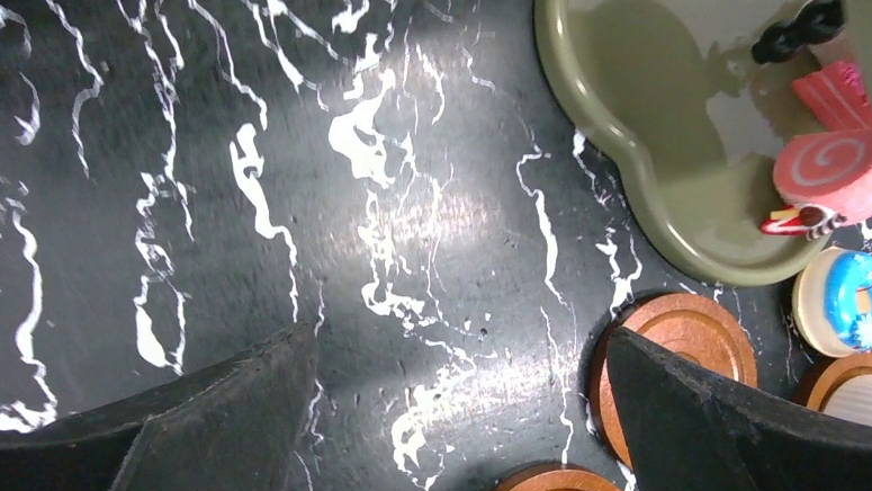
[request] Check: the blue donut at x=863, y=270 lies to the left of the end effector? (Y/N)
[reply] N
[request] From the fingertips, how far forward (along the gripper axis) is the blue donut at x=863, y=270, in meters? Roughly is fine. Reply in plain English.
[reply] The axial distance from the jaws to the blue donut at x=863, y=270 is 0.11 meters.
